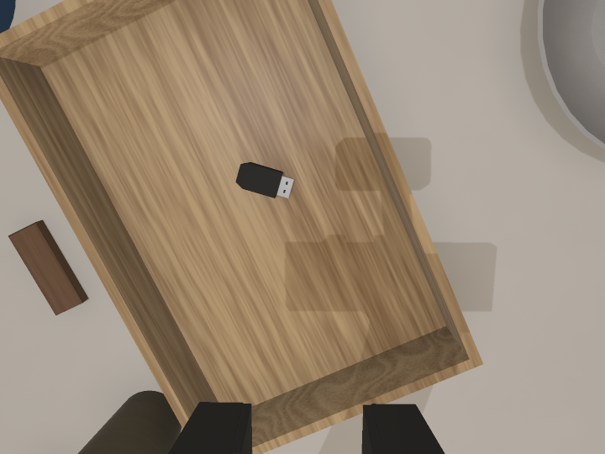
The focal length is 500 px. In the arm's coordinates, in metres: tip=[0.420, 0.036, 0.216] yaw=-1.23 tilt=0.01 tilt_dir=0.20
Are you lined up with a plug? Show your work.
Plug: pixel (264, 180)
Going straight down, the gripper lands at: (308, 210)
Error right in the picture ≈ -0.030 m
Error up in the picture ≈ 0.022 m
Picture right, in the arm's axes = (cos(yaw), sin(yaw)) = (cos(-1.23), sin(-1.23)) = (0.334, -0.942)
Picture up, in the arm's axes = (-sin(yaw), cos(yaw)) = (0.942, 0.334)
Move = error right × picture right + error up × picture up = -0.030 × (0.334, -0.942) + 0.022 × (0.942, 0.334) = (0.011, 0.036) m
New position = tip + move = (0.420, 0.036) + (0.011, 0.036) = (0.431, 0.072) m
Distance to move = √(0.011² + 0.036²) = 0.038 m
Lined up (within 0.02 m)? 0.038 ≥ 0.02, so no
